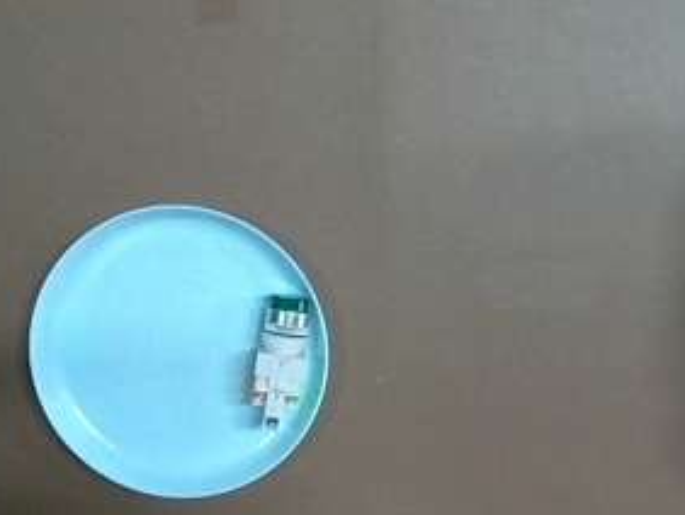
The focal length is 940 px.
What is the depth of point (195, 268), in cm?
58.5
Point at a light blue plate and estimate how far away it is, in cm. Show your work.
Position in the image: (149, 312)
Edge pixels: (30, 351), (326, 351)
Size in pixels = 326 - 30 = 296 px
Physical size ~ 18.4 cm
Depth = focal length * physical size / size in pixels = 940 * 18.4 / 296 = 58.4 cm
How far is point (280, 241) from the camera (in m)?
0.59
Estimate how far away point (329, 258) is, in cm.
58.9
